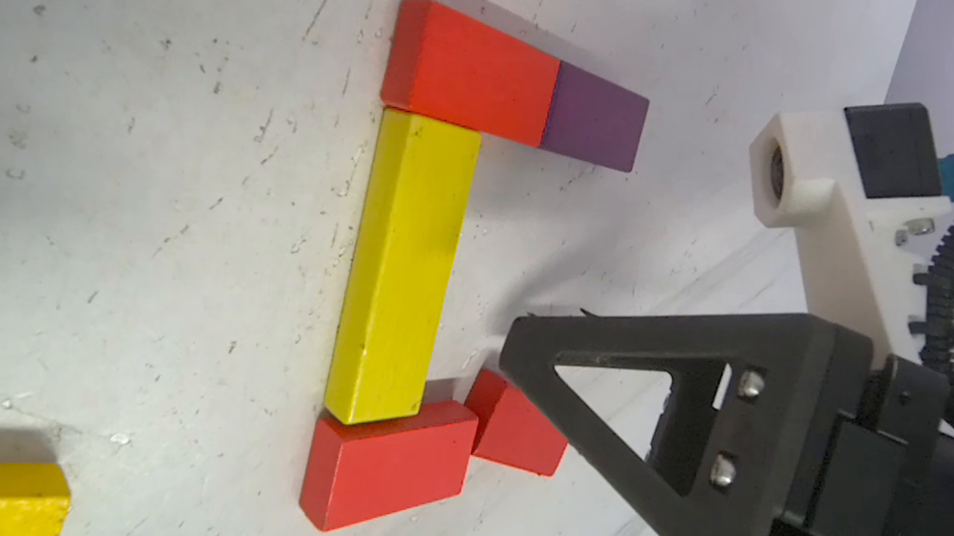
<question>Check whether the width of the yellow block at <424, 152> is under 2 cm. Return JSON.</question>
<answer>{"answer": false}</answer>
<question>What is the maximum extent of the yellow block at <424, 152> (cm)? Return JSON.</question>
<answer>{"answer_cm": 8.9}</answer>
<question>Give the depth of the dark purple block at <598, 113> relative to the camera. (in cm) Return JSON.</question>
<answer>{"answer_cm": 24.2}</answer>
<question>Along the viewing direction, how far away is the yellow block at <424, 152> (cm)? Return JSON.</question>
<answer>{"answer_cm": 18.9}</answer>
